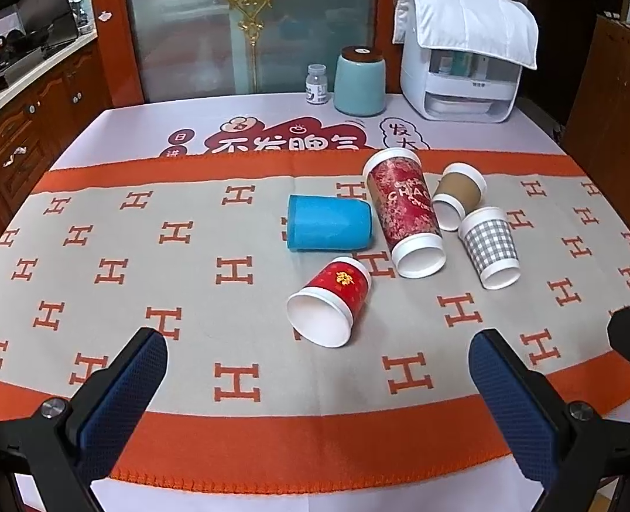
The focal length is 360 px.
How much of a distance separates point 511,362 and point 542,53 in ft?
11.778

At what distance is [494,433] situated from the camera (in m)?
0.303

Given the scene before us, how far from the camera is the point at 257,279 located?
0.437m

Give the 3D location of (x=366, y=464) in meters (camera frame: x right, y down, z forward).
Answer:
(0.048, 0.194, 0.292)

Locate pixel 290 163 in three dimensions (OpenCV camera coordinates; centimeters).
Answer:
(-4.2, -16.0, 60.7)

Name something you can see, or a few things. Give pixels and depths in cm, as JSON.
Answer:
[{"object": "brown cup", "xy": [458, 195], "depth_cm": 46.8}, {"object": "small white bottle", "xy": [317, 84], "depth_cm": 74.2}, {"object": "blue cup", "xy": [329, 223], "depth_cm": 43.2}, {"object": "teal canister", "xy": [359, 81], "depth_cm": 67.4}, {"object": "grey checked cup", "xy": [490, 246], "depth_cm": 40.3}, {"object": "cloth", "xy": [469, 19], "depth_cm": 54.7}]

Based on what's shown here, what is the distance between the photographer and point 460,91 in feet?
2.185

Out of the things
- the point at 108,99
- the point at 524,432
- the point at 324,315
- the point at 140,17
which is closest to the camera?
the point at 524,432

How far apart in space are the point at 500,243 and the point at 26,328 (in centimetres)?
62.5

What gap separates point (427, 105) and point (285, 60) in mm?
377

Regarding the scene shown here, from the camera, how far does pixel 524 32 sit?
0.561m

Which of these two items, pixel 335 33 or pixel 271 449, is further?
pixel 335 33

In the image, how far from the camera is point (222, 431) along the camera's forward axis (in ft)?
1.020

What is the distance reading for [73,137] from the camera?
63.75 inches

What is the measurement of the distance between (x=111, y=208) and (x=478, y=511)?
2.112 feet

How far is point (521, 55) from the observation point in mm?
585

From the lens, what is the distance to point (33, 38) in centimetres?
128.6

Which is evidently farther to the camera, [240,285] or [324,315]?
[240,285]
